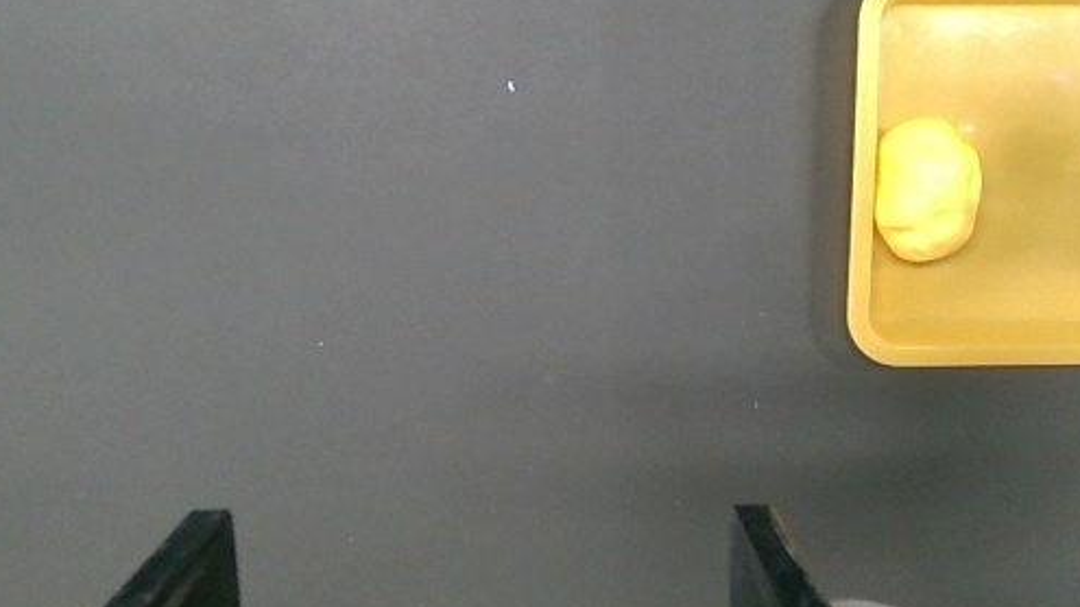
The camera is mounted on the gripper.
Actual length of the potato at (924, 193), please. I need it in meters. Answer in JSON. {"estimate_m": 0.096}
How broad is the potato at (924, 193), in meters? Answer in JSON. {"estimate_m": 0.068}
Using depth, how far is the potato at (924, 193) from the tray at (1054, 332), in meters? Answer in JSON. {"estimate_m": 0.150}
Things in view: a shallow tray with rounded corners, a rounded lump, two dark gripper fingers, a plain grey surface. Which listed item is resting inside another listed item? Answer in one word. Lump
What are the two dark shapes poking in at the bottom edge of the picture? Gripper fingers
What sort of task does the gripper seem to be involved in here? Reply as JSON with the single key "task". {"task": "moving an object into or out of a container"}
